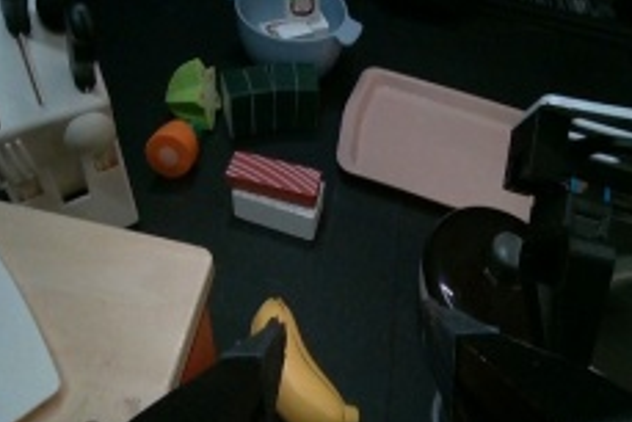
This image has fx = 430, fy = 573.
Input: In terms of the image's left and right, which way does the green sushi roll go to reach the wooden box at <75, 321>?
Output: Left
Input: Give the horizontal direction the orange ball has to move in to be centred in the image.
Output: Right
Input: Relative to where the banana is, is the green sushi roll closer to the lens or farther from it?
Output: Farther
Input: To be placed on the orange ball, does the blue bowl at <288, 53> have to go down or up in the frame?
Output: Down
